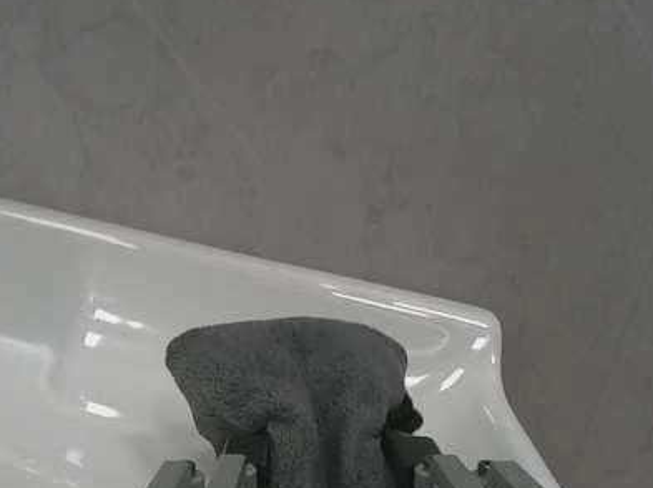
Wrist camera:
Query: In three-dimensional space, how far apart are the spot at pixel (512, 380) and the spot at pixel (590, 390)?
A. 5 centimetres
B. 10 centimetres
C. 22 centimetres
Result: A
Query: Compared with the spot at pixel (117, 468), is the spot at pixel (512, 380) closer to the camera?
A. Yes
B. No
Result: B
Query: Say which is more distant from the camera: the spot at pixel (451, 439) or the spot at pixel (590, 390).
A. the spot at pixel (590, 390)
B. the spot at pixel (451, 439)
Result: A
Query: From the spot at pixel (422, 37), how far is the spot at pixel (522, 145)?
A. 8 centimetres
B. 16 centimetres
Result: A
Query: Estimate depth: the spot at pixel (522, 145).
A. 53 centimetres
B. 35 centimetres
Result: B
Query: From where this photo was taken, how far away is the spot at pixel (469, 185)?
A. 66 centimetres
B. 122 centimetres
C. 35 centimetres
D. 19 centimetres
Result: C
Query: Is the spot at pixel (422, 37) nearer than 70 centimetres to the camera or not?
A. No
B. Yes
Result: B
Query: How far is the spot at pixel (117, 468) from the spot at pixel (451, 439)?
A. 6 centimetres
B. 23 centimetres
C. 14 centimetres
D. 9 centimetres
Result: C
